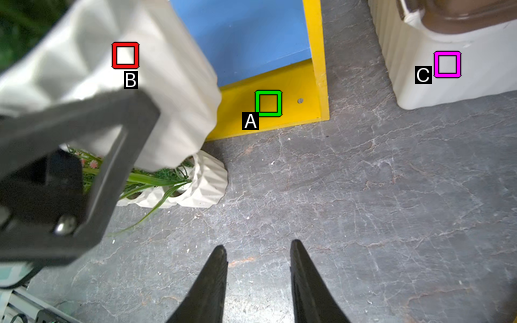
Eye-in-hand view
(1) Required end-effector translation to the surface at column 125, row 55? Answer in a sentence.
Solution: Shift 0.055 m to the left, 0.089 m up and 0.022 m forward.
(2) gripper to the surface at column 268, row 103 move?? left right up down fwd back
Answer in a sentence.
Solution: It needs 0.024 m to the right, 0.020 m up and 0.278 m forward.
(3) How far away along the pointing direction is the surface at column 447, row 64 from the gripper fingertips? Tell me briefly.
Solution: Roughly 0.121 m ahead of the tips.
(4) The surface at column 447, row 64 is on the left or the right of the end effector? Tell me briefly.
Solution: The surface at column 447, row 64? right.
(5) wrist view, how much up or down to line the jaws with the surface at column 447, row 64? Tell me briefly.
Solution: 0.084 m up relative to the gripper axis.
